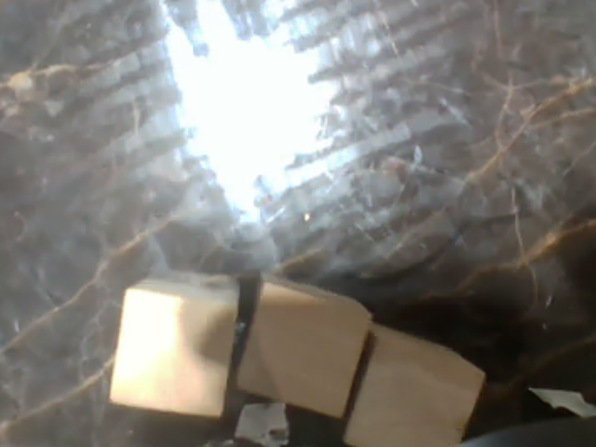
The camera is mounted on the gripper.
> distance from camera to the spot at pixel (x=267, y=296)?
I'd estimate 201 mm.
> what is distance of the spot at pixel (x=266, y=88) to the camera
226 mm from the camera.
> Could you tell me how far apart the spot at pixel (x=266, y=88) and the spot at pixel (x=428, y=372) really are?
~94 mm
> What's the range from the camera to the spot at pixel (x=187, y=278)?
225 mm or so.
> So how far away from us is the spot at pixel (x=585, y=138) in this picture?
234 mm.
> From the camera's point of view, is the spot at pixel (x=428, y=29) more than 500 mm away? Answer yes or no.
no
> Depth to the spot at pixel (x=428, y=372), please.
203 mm or so.
